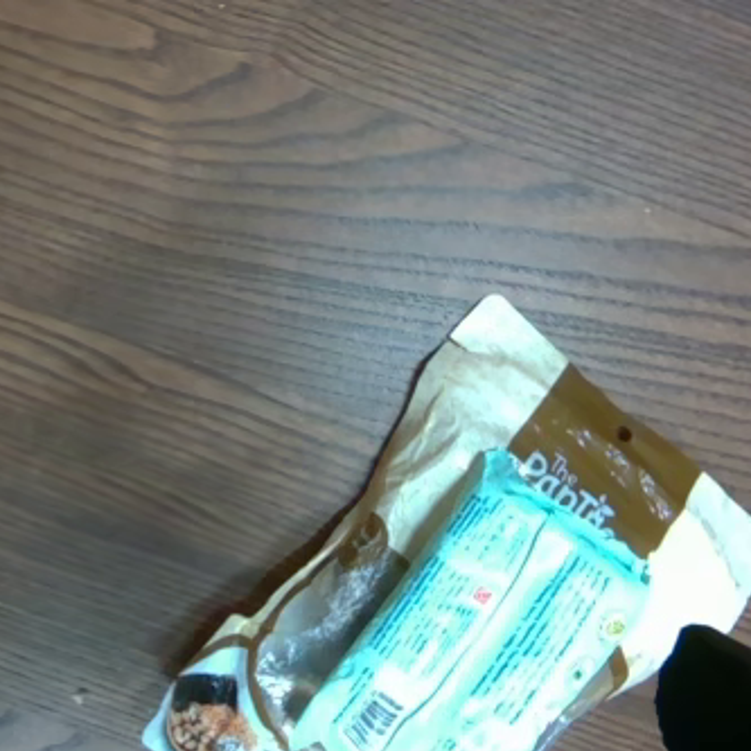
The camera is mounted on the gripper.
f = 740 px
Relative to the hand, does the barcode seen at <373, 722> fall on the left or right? Right
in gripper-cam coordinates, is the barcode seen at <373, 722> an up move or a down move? Down
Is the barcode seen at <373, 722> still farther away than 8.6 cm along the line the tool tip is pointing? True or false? True
